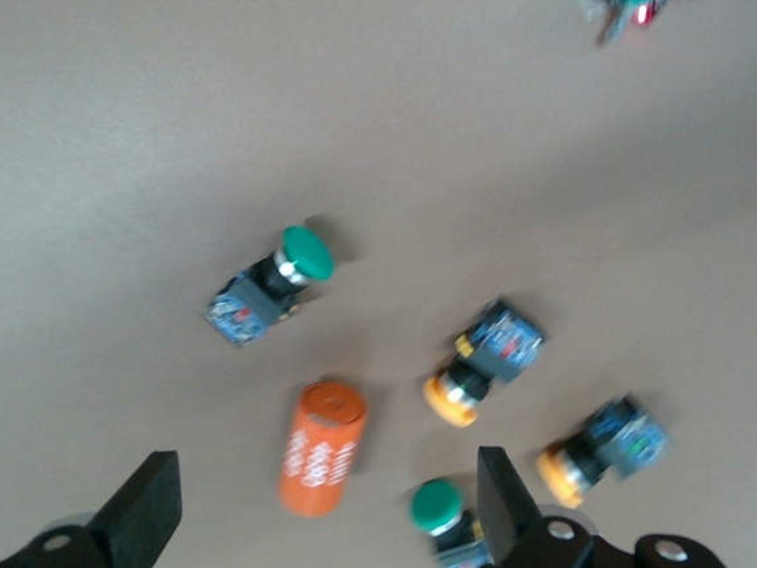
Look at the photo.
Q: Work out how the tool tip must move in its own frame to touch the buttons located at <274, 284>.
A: Left: 4.2 centimetres, up: 4.2 centimetres, forward: 13.7 centimetres
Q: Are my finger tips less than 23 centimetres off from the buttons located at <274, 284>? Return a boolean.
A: True
